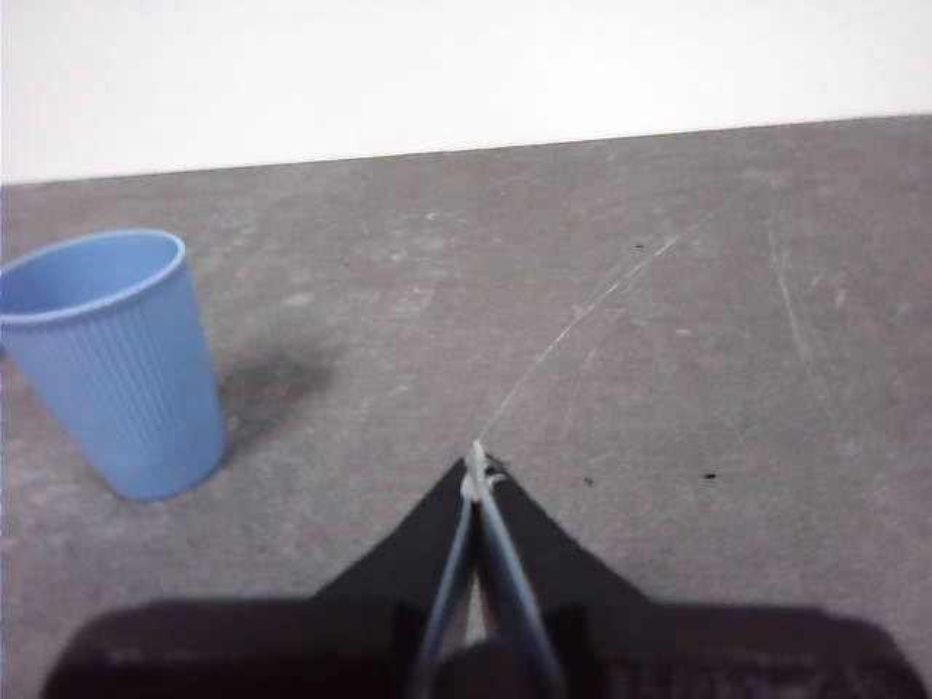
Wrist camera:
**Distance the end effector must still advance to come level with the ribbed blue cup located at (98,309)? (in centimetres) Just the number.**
13.3

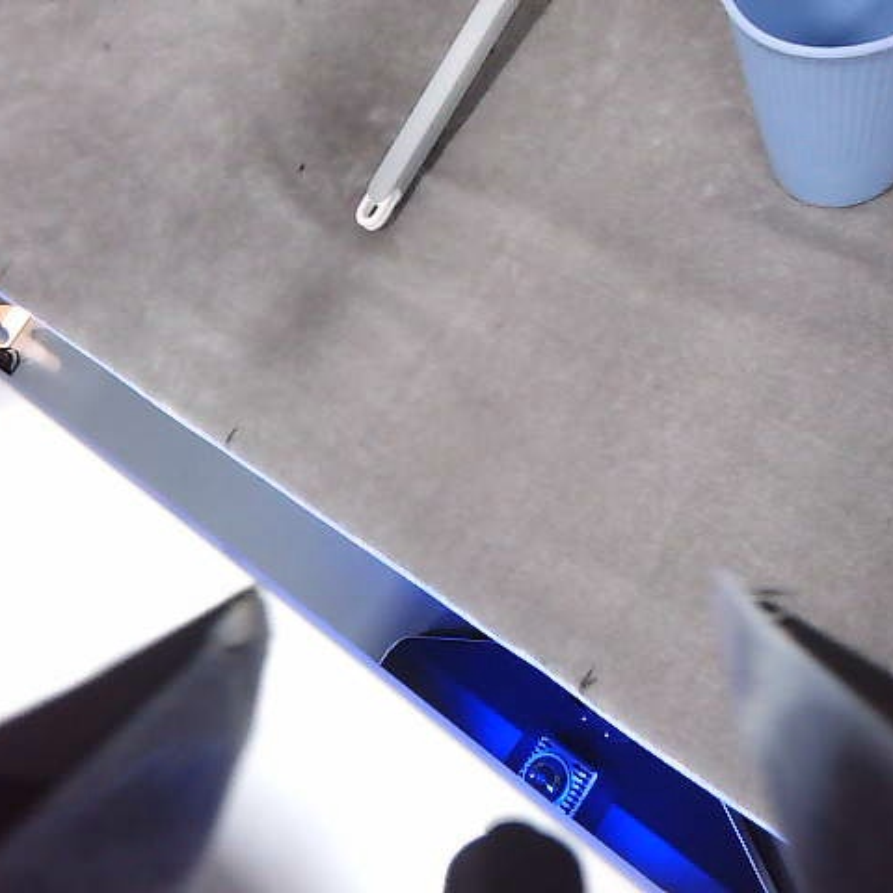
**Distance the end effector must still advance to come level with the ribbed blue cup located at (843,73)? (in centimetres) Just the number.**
19.8

